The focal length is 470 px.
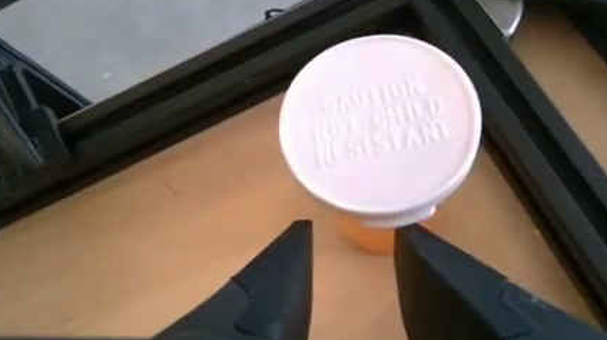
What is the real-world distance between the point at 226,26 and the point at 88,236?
103.3cm

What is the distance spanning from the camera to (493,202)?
0.517 feet

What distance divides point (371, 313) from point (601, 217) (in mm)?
76

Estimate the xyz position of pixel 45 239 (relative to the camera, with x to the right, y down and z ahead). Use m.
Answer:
(-0.102, 0.027, 0.184)

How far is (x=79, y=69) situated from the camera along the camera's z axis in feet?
3.837

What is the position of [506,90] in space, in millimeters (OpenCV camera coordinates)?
(68, -27, 153)

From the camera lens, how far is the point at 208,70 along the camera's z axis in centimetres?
17.4

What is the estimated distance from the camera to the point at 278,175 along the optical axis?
175 mm

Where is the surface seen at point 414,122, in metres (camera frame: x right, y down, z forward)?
(0.024, -0.010, 0.098)

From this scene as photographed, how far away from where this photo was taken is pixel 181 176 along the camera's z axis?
0.598ft

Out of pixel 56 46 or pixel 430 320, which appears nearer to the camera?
pixel 430 320

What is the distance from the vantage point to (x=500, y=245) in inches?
6.01

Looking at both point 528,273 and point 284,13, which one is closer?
point 528,273

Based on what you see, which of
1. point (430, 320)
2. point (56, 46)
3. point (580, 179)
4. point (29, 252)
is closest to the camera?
point (430, 320)

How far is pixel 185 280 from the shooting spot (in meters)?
0.168

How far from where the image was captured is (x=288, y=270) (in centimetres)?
7.4

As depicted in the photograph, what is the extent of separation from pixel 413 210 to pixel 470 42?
94 mm

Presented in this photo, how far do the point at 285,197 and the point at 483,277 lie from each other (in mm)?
105

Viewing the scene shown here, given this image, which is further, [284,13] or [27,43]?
[27,43]

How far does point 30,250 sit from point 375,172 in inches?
6.08

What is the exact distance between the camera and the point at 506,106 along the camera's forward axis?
14.8cm

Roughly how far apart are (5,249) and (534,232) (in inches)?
7.86

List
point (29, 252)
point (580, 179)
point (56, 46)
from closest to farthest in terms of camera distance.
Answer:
point (580, 179) < point (29, 252) < point (56, 46)
